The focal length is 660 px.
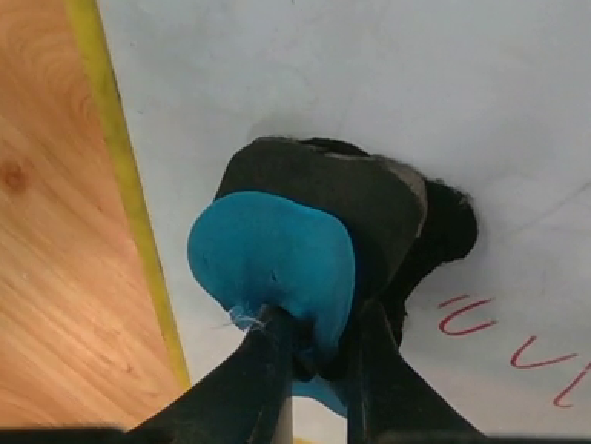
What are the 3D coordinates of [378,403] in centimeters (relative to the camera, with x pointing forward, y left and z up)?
(8.9, -1.2, -2.5)

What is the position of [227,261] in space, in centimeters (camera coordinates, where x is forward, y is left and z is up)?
(11.3, 1.1, -0.7)

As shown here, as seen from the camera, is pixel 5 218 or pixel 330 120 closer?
pixel 330 120

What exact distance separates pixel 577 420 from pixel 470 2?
0.12 metres

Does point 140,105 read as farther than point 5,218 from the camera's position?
No

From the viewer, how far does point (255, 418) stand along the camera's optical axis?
0.09 metres

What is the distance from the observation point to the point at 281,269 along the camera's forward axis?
0.364 feet

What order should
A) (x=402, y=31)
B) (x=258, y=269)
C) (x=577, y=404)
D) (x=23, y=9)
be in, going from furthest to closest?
1. (x=23, y=9)
2. (x=577, y=404)
3. (x=258, y=269)
4. (x=402, y=31)

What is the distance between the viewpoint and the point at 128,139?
5.37 inches

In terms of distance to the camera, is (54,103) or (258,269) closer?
(258,269)

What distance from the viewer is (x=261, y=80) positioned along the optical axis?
4.36 inches

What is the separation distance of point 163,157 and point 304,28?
5.0cm

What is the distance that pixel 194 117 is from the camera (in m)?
0.12

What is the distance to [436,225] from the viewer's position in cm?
11.9

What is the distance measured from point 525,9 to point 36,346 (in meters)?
0.28

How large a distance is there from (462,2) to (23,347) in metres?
0.28

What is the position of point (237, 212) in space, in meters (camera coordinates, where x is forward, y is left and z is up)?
(0.108, 0.009, 0.001)

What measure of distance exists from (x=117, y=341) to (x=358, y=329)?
0.21 metres

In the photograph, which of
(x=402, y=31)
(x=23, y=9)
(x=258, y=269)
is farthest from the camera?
(x=23, y=9)

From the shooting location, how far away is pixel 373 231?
0.346ft

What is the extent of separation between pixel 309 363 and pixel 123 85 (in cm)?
6.1

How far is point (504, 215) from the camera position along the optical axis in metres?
0.11

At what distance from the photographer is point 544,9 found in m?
0.08
